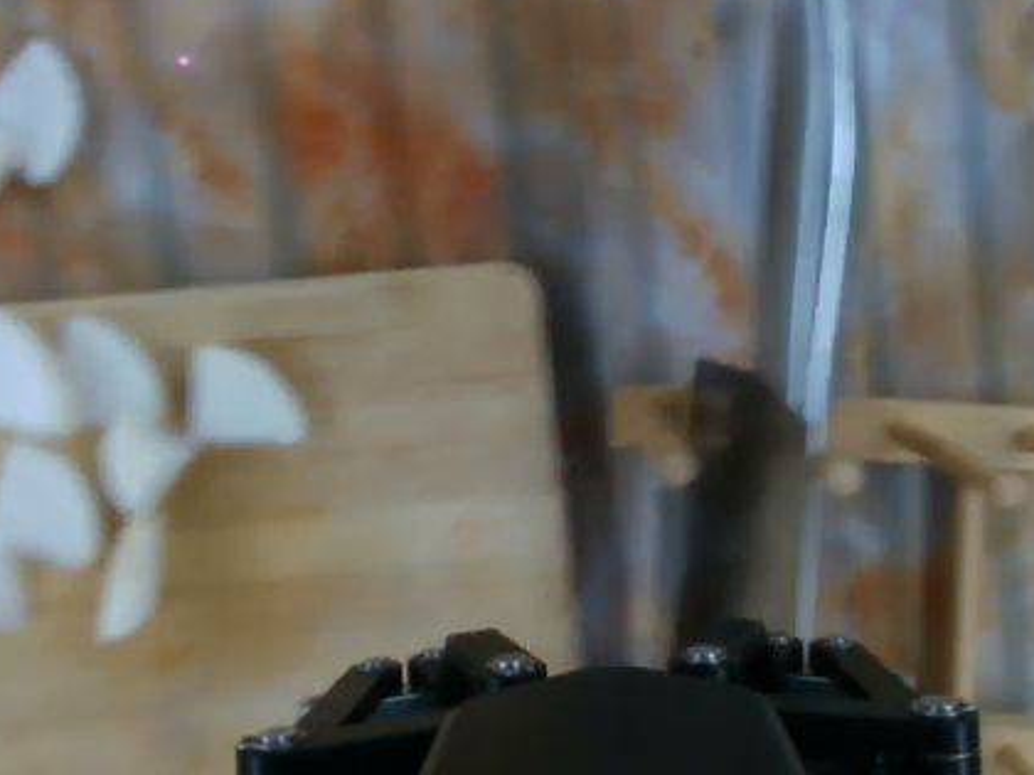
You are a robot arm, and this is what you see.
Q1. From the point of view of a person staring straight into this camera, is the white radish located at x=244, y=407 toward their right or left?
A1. right

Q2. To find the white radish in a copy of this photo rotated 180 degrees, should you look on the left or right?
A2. right

